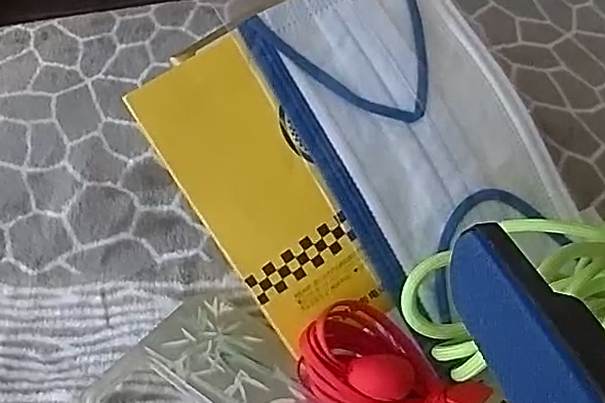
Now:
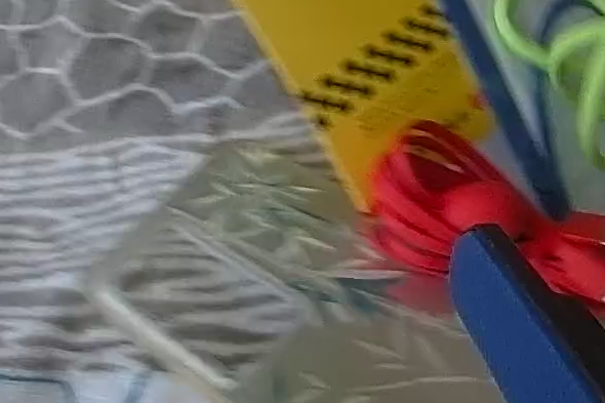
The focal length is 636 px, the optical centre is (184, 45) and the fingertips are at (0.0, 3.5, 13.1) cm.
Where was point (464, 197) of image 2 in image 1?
[364, 367]
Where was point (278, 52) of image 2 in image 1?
[228, 246]
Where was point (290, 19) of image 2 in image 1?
[237, 221]
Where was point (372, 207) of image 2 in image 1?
[299, 361]
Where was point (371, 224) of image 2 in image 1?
[299, 372]
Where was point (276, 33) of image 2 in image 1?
[224, 234]
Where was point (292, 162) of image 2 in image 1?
[245, 312]
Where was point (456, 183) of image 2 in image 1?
[361, 353]
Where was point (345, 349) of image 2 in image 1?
out of view
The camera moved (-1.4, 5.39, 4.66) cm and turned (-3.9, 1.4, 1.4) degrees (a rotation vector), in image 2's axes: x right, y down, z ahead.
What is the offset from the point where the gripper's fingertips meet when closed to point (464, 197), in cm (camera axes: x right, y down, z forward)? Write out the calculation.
Match in image 1: (364, 367)
Lens distortion: large, but it mostly cancels out here
With the camera's turn undone = (364, 367) rotated by (3.9, -1.4, -1.4) degrees = (349, 308)
Parallax in x = 349 - 464 = -115 px
Pixels from centre = 349 - 184 = 165 px
Depth = (focal length · move right - pixels from centre · move ahead) / parallax = (636 · (-1.4) - 165 · 4.66) / (-115) = (-890.4 - 768.9) / (-115) = -1659.3 / (-115) = 14.4 cm
Right of the camera ≈ 6.9 cm
Down from the camera ≈ 3.8 cm
From the fingertips = (right, down, depth) - fingertips = (6.9, 3.8, 14.4) - (0.0, 3.5, 13.1) = (6.9, 0.3, 1.3) cm
Between the fingers? no
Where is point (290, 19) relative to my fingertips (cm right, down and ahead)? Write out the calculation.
Match in image 1: (237, 221)
Lens distortion: small
With the camera's turn undone = (237, 221) rotated by (3.9, -1.4, -1.4) degrees = (224, 174)
Parallax in y = 174 - 19 = 155 px
Pixels from centre = 174 - 45 = 129 px
Depth = (focal length · move down - pixels from centre · move ahead) / parallax = (636 · 5.39 - 129 · 4.66) / 155 = (3428.04 - 601.14) / 155 = 2826.9 / 155 = 18.2 cm
Right of the camera = (x - centre x) · depth / focal length = (290 - 184) · 18.2 / 636 = 3.0 cm
Down from the camera = (y - centre y) · depth / focal length = (19 - 45) · 18.2 / 636 = -0.7 cm
From the fingertips = (right, down, depth) - fingertips = (3.0, -0.7, 18.2) - (0.0, 3.5, 13.1) = (3.0, -4.2, 5.1) cm
Between the fingers? no
